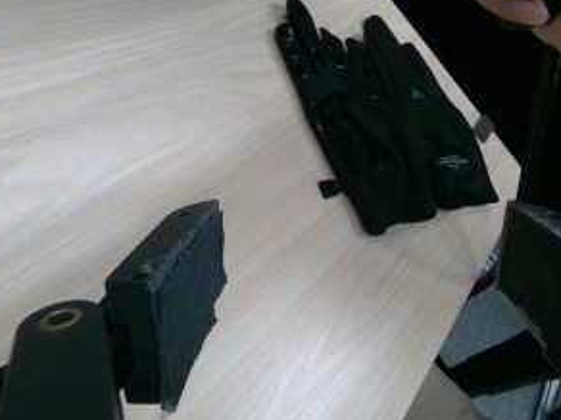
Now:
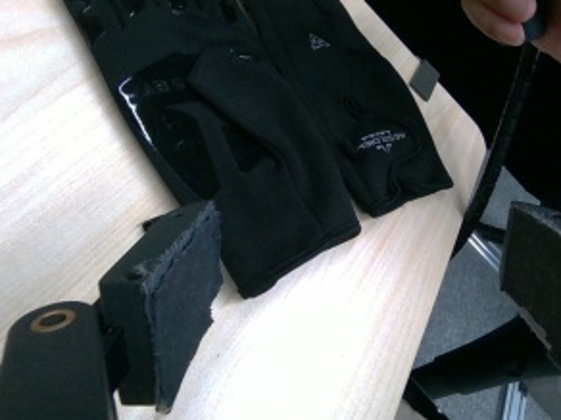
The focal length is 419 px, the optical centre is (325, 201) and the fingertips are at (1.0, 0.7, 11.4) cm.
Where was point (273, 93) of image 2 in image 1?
[390, 121]
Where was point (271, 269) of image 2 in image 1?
[386, 220]
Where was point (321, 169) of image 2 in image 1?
[416, 171]
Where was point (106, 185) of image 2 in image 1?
[300, 158]
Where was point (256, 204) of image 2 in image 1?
[378, 184]
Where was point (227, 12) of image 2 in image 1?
[365, 69]
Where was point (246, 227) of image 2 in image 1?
[373, 194]
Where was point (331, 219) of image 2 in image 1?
[420, 201]
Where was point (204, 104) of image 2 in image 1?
[351, 122]
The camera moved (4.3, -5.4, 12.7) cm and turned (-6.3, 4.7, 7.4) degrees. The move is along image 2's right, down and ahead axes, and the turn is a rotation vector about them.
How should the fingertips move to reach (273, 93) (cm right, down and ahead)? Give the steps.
Match in image 1: (390, 121)
Lens distortion: small
With the camera's turn undone = (390, 121) rotated by (6.3, -4.7, -7.4) degrees = (343, 67)
Disparity in x = 343 - 273 = 70 px
Pixels from centre = 343 - 325 = 18 px
Depth = (focal length * move right - pixels from centre * move ahead) / disparity = (419 * 4.3 - 18 * 12.7) / 70 = (1801.7 - 228.6) / 70 = 1573.1 / 70 = 22.5 cm
Right of the camera = (x - centre x) * depth / focal length = (273 - 325) * 22.5 / 419 = -2.8 cm
Down from the camera = (y - centre y) * depth / focal length = (93 - 201) * 22.5 / 419 = -5.8 cm
From the fingertips = (right, down, depth) - fingertips = (-2.8, -5.8, 22.5) - (1.0, 0.7, 11.4) = (-3.8, -6.5, 11.1) cm
Is that point where the fingertips would close? no
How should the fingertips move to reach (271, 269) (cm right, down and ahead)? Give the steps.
Match in image 1: (386, 220)
Lens distortion: small
With the camera's turn undone = (386, 220) rotated by (6.3, -4.7, -7.4) degrees = (350, 168)
Disparity in y = 168 - 269 = -101 px
Pixels from centre = 168 - 201 = -33 px
Depth = (focal length * move down - pixels from centre * move ahead) / disparity = (419 * (-5.4) - (-33) * 12.7) / (-101) = (-2262.6 - (-419.1)) / (-101) = -1843.5 / (-101) = 18.3 cm
Right of the camera = (x - centre x) * depth / focal length = (271 - 325) * 18.3 / 419 = -2.4 cm
Down from the camera = (y - centre y) * depth / focal length = (269 - 201) * 18.3 / 419 = 3.0 cm
From the fingertips = (right, down, depth) - fingertips = (-2.4, 3.0, 18.3) - (1.0, 0.7, 11.4) = (-3.4, 2.3, 6.9) cm
Is that point where the fingertips would close? no
